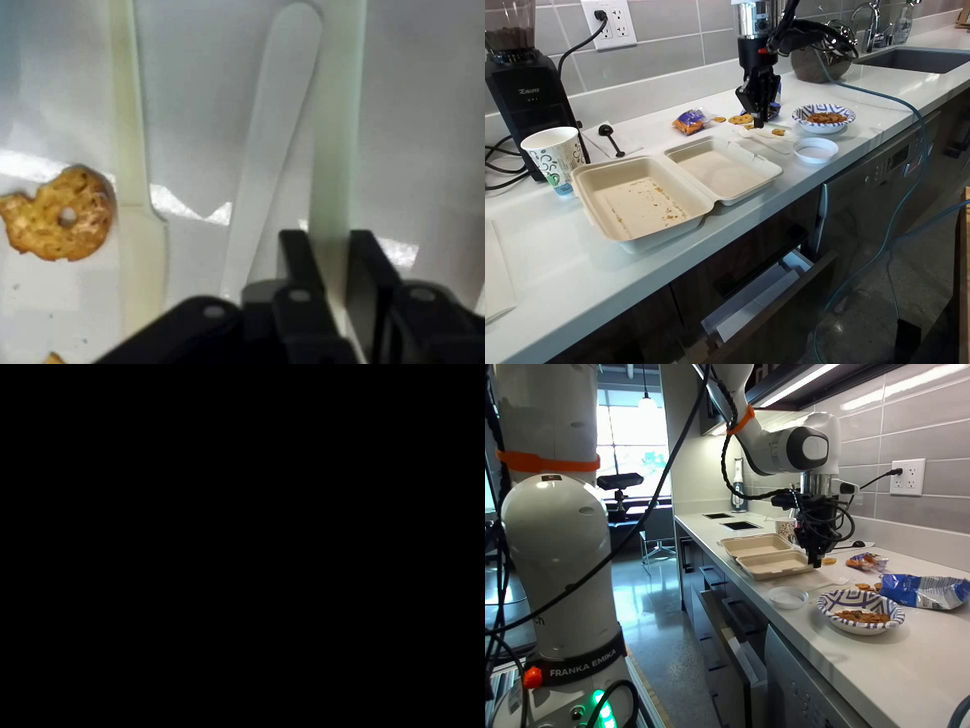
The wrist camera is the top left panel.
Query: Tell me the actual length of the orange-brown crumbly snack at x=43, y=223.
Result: 0.042 m
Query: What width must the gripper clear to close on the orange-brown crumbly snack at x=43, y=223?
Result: 0.030 m
